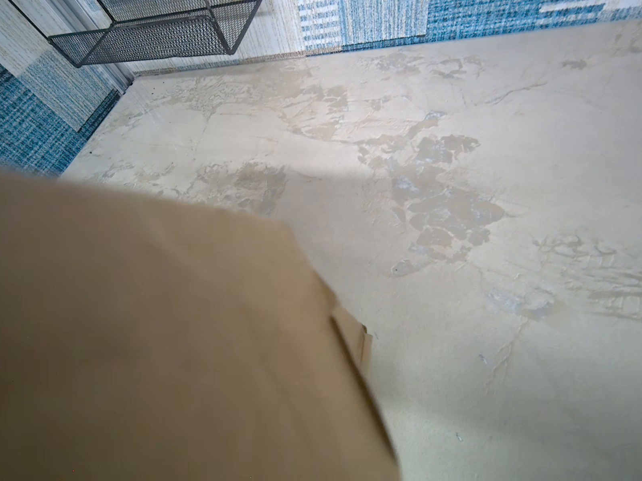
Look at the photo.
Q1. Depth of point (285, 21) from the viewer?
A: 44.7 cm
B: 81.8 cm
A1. A

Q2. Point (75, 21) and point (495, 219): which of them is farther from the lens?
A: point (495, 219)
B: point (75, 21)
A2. B

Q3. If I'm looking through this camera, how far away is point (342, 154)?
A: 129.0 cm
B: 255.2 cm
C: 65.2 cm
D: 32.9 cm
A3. D

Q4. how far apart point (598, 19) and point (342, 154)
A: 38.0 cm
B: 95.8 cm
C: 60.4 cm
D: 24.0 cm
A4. A

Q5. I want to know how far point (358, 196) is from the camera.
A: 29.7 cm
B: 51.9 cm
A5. A

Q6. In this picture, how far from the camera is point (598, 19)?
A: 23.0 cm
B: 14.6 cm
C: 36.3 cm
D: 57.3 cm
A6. C

